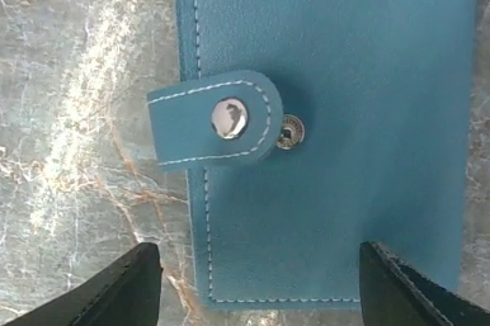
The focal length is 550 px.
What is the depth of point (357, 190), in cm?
14.3
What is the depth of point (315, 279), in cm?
15.2
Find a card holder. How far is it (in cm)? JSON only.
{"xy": [309, 122], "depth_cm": 14.0}
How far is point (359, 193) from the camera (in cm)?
14.4
